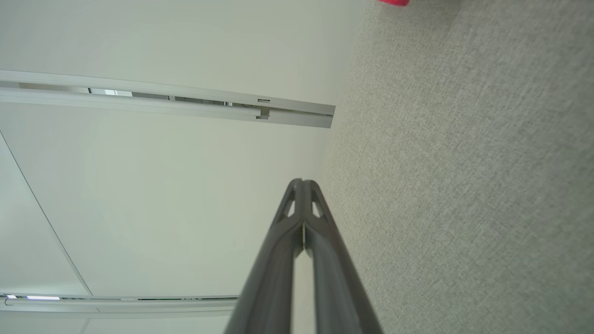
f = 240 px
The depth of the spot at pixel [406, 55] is 22.0 cm.
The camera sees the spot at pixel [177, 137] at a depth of 60.9 cm.
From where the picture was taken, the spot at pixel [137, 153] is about 61.1 cm away.
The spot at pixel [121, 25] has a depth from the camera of 48.7 cm.
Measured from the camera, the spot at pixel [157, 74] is 54.2 cm away.
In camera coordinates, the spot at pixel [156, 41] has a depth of 50.9 cm.
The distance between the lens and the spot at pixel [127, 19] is 48.4 cm.
